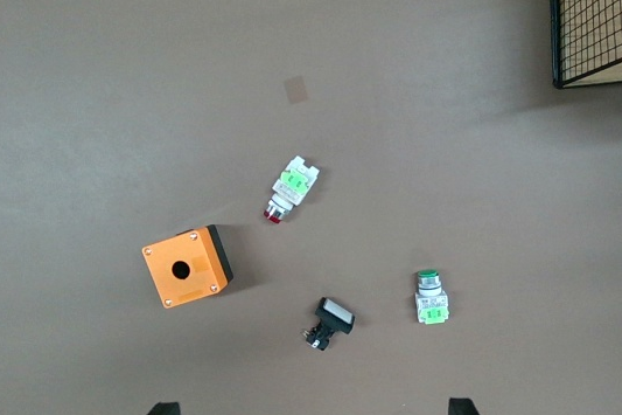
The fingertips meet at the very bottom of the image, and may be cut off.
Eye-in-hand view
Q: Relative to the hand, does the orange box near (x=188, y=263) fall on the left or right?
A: left
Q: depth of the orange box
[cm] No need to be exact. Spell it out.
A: fifty-two centimetres
